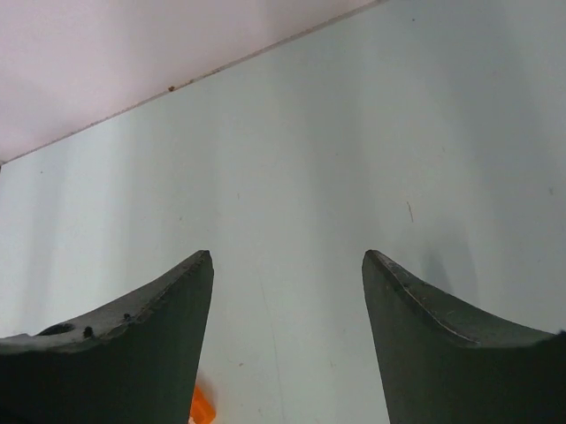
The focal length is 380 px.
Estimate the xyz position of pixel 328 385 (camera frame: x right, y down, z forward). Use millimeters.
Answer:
(51, 193, 419)

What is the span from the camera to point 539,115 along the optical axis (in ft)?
1.320

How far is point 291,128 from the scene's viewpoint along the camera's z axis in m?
0.545

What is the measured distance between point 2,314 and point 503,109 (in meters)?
0.882

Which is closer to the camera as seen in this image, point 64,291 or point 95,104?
point 64,291

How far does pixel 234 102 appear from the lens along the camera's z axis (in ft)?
2.001

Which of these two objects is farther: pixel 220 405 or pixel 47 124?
pixel 47 124

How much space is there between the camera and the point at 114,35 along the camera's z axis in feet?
1.897

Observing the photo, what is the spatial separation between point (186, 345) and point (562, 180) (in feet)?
1.357

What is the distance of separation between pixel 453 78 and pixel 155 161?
1.551 feet

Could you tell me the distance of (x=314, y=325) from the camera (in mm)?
446

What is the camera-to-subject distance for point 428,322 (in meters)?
0.080

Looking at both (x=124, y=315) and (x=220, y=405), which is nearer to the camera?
(x=124, y=315)

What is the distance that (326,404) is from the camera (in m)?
0.414

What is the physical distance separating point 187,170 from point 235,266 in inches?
7.47

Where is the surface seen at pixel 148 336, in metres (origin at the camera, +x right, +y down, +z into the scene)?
(-0.029, 0.027, 0.082)

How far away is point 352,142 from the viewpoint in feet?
1.623
